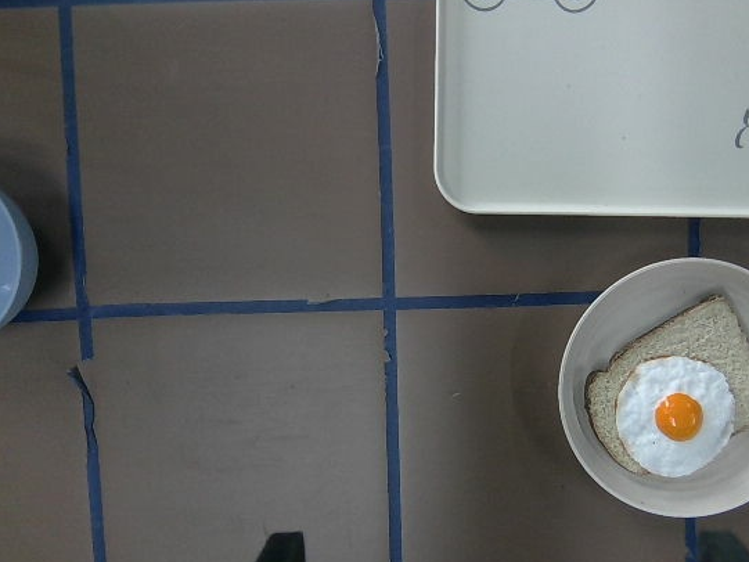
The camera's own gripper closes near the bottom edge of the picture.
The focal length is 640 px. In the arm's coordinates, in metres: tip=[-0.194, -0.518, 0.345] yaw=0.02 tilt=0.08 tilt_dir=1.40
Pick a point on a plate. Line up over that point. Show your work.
Plate: at (658, 291)
Where the gripper would land: (458, 376)
Gap right in the picture ≈ 0.153 m
Gap up in the picture ≈ 0.065 m
Picture right, in the arm's axes = (cos(yaw), sin(yaw)) = (cos(0.02), sin(0.02)) = (1.000, 0.020)
Picture up, in the arm's axes = (-sin(yaw), cos(yaw)) = (-0.020, 1.000)
Move = gap right × picture right + gap up × picture up = 0.153 × (1.000, 0.020) + 0.065 × (-0.020, 1.000) = (0.152, 0.068) m
Goal = tip + move = (-0.194, -0.518) + (0.152, 0.068) = (-0.042, -0.450) m
Distance to move = √(0.152² + 0.068²) = 0.167 m
Lined up to begin with (within 0.02 m)? 0.167 ≥ 0.02, so no
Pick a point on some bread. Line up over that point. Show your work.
Bread: at (705, 332)
Where the gripper would land: (458, 376)
Gap right in the picture ≈ 0.188 m
Gap up in the picture ≈ 0.032 m
Picture right, in the arm's axes = (cos(yaw), sin(yaw)) = (cos(0.02), sin(0.02)) = (1.000, 0.020)
Picture up, in the arm's axes = (-sin(yaw), cos(yaw)) = (-0.020, 1.000)
Move = gap right × picture right + gap up × picture up = 0.188 × (1.000, 0.020) + 0.032 × (-0.020, 1.000) = (0.187, 0.036) m
Goal = tip + move = (-0.194, -0.518) + (0.187, 0.036) = (-0.007, -0.482) m
Distance to move = √(0.187² + 0.036²) = 0.190 m
Lined up to begin with (within 0.02 m)? 0.190 ≥ 0.02, so no
